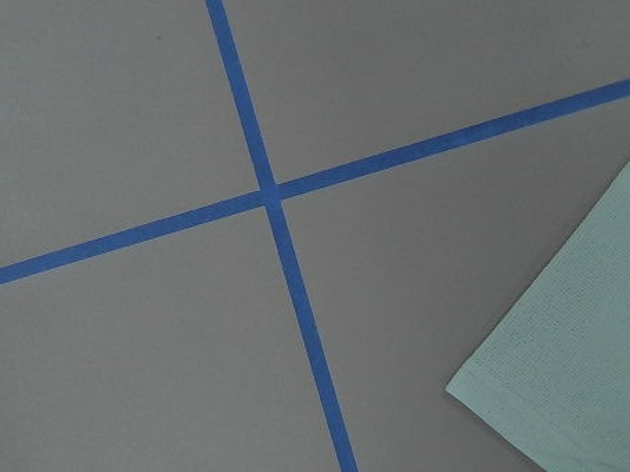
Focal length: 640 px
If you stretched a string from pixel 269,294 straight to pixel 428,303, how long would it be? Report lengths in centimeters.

9.7 centimeters

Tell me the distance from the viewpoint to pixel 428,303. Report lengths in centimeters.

38.8 centimeters

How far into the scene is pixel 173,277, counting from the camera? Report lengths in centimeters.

39.8 centimeters

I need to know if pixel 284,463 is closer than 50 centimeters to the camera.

Yes

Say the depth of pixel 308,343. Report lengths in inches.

15.4 inches

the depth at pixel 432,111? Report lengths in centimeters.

39.2 centimeters

